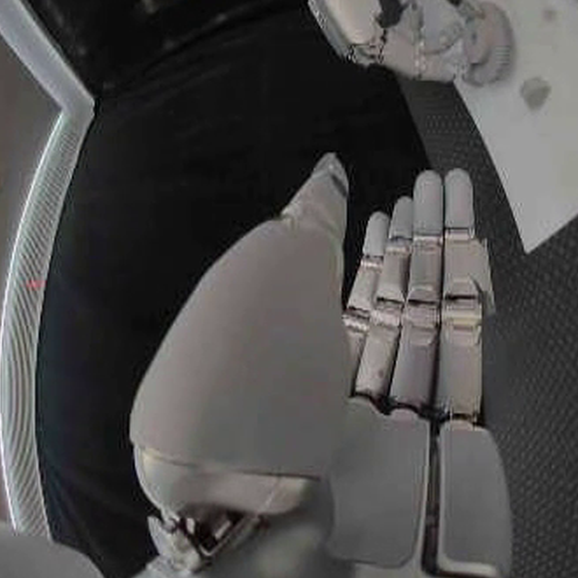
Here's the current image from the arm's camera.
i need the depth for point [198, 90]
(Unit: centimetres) 103.1 centimetres.
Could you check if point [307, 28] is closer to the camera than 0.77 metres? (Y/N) N.
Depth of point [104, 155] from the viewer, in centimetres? 112.2 centimetres.
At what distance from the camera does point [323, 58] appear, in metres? 0.854 metres.
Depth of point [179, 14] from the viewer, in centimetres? 107.9 centimetres.
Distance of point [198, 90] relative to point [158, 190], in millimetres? 528 millimetres.
